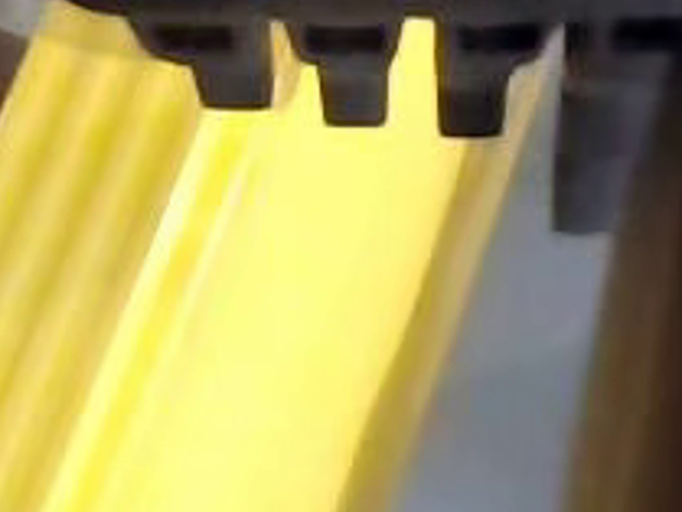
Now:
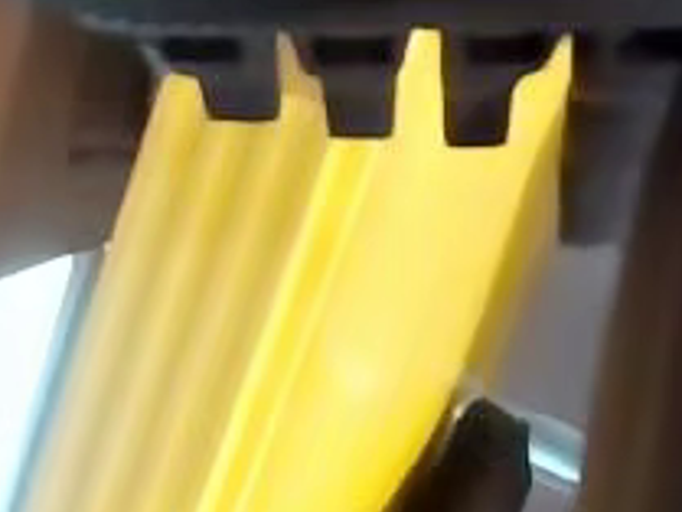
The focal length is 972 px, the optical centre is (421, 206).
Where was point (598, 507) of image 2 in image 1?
on the gripper
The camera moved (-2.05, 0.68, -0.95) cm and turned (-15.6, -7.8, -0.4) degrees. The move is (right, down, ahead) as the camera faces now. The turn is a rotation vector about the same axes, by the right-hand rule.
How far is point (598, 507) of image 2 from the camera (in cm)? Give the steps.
In image 1: it moves with the camera, so can't triangulate
Depth by eye: about 7.0 cm
